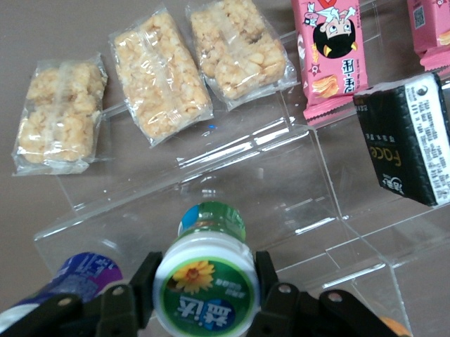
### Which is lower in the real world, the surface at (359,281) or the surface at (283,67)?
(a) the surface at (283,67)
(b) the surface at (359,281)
(b) the surface at (359,281)

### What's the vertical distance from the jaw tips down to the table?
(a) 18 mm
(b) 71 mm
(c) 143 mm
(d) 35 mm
(c) 143 mm

